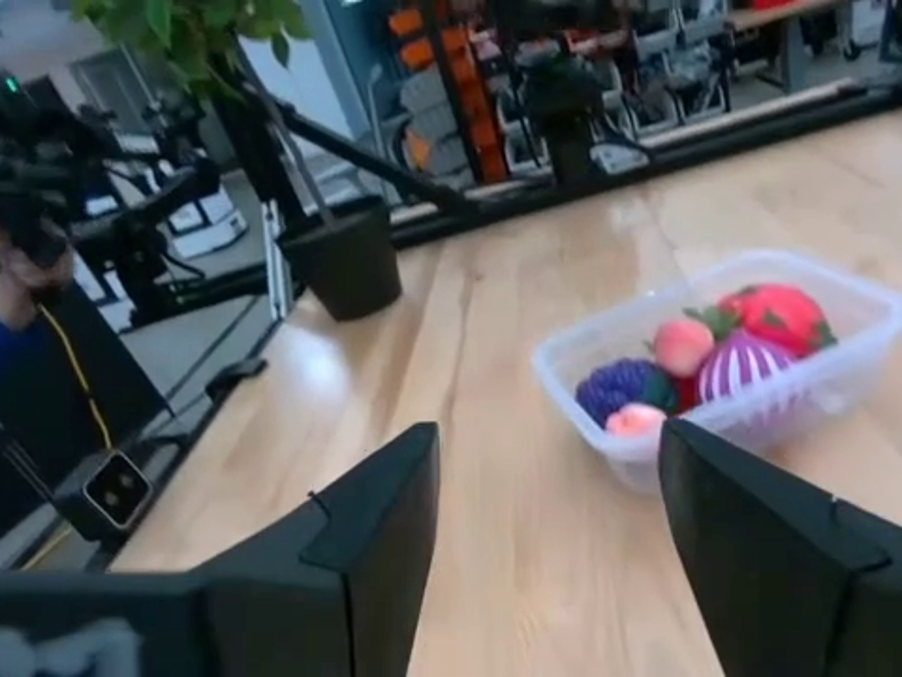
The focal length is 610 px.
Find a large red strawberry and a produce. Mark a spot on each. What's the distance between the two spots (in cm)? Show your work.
Large red strawberry: at (773, 311), depth: about 32.5 cm
Produce: at (684, 341), depth: about 31.1 cm
Offset in the image plane: about 5.5 cm
Depth offset = 32.5 - 31.1 = 1.4 cm
Distance = sqrt(offset in the image plane^2 + depth offset^2) = sqrt(5.5^2 + 1.4^2) = 5.7 cm
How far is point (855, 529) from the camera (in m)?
0.07
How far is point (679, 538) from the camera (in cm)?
9.6
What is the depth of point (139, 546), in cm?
40.0
